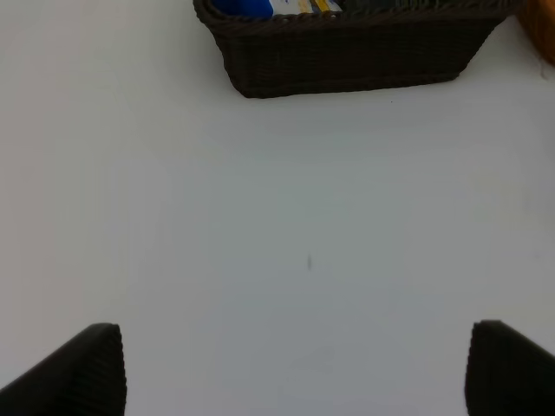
Along the camera's viewing axis, the dark basket at (347, 52) is 0.477 m out.
Along the camera's viewing axis, the orange basket at (542, 35) is 0.574 m out.
Along the camera's viewing axis, point (7, 38) is 0.554 m out.
Along the camera's viewing axis, point (216, 390) is 0.354 m out.
Along the camera's viewing axis, point (98, 119) is 0.493 m out.
